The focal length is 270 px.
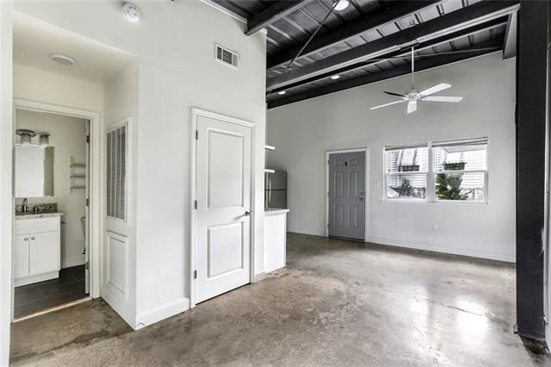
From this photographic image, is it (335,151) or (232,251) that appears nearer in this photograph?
(232,251)

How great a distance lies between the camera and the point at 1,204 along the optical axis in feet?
4.35

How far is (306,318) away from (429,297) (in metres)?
1.64

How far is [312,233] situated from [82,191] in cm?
516

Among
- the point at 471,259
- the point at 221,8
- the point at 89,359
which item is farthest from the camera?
the point at 471,259

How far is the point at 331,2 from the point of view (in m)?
3.38

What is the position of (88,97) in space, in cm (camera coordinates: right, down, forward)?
(-213, -98, 303)

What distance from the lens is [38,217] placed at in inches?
140

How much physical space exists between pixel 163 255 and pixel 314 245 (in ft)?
12.6

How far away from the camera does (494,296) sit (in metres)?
3.25

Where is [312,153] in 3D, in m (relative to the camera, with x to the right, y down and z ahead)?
(1.01, -0.80, 7.13)

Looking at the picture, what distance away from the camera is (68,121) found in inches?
164

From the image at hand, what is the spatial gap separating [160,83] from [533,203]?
3.70 m

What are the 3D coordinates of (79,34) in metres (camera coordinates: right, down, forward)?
(-1.60, -1.22, 2.17)

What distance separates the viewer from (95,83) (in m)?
3.07

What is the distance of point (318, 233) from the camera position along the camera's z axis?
7.04 meters

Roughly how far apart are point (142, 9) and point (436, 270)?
16.9ft

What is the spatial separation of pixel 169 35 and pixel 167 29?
57 millimetres

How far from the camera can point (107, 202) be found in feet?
10.1

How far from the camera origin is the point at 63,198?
4.12 m

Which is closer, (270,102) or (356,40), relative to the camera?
(356,40)

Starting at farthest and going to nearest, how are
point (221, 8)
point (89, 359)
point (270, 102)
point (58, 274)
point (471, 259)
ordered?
point (270, 102) > point (471, 259) > point (58, 274) > point (221, 8) > point (89, 359)

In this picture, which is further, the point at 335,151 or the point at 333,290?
the point at 335,151
